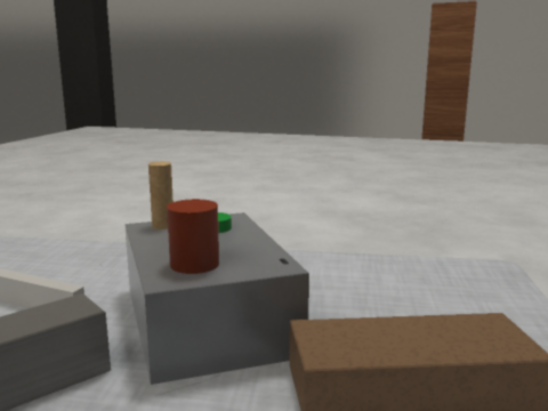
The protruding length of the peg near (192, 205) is 3.8 cm.
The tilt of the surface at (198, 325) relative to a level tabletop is 90 degrees.
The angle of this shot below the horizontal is 16 degrees.
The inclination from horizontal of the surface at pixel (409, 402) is 90 degrees.
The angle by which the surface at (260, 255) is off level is 0 degrees.
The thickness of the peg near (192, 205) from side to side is 3.1 cm.
